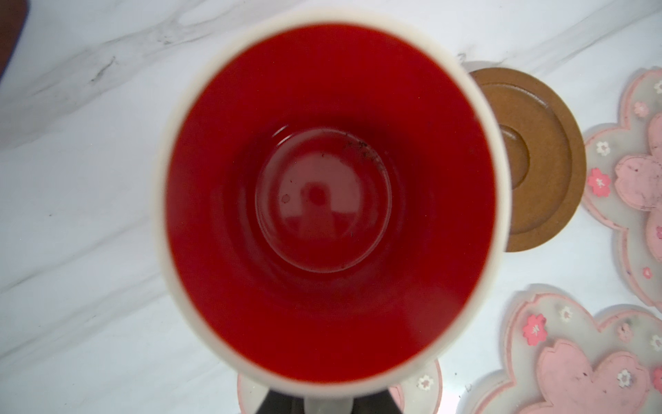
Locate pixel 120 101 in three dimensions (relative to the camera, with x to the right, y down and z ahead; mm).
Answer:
(-132, -59, 147)

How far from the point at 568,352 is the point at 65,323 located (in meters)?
0.31

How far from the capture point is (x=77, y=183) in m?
0.14

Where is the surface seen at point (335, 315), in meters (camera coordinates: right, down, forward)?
(0.003, 0.041, 0.089)

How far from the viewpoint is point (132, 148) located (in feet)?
0.48

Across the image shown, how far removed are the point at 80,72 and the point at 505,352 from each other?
31.5 cm

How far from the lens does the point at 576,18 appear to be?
0.17m

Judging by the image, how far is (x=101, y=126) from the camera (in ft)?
0.48

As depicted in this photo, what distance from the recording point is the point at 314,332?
0.08 metres

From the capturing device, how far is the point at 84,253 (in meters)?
0.14

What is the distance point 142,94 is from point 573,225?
0.29m

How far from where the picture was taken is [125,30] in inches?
5.93

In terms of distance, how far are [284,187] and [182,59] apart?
0.10 m

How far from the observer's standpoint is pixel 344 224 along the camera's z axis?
139 mm

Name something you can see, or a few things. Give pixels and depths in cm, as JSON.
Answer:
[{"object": "red-inside white mug", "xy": [322, 200], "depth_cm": 14.0}, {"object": "dark brown disc", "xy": [537, 161], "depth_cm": 14.9}, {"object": "pink flower coaster", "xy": [426, 383], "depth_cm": 14.2}]
